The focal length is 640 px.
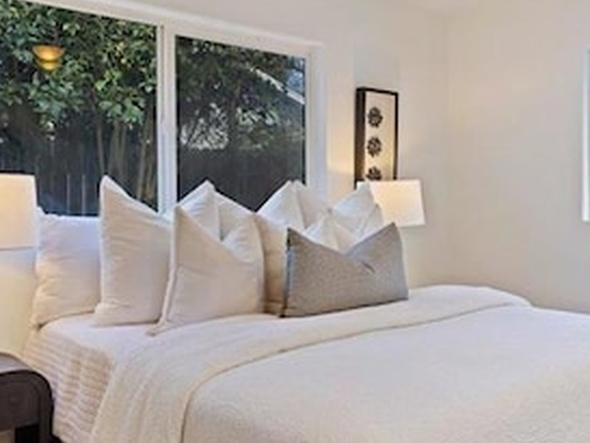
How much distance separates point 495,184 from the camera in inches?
164

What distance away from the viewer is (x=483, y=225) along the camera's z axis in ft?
14.0

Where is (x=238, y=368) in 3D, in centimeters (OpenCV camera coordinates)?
(-14, 39, 178)

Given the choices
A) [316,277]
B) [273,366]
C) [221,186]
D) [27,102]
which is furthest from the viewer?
[221,186]

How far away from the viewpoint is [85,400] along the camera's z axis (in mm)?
2320

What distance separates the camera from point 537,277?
12.9 ft

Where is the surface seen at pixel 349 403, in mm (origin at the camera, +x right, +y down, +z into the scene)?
(132, 412, 1476)

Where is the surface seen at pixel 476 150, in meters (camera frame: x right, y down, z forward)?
(1.28, -0.50, 4.30)

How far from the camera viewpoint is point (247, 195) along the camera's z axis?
3701mm

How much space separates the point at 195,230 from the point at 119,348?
0.50 meters

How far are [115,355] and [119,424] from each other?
38cm

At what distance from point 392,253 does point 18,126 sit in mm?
1708

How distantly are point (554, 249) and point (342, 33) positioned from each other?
74.3 inches

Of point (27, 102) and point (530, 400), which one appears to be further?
point (27, 102)

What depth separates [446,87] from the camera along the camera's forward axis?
14.7 ft

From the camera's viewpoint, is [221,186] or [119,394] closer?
[119,394]

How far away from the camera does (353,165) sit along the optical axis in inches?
156

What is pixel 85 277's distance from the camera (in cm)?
278

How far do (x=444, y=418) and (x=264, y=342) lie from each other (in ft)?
2.19

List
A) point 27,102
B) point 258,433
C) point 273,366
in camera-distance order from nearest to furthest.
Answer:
point 258,433 < point 273,366 < point 27,102

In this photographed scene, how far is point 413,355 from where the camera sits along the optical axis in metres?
1.83

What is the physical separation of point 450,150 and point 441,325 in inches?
98.9

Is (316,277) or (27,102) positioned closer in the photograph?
(316,277)
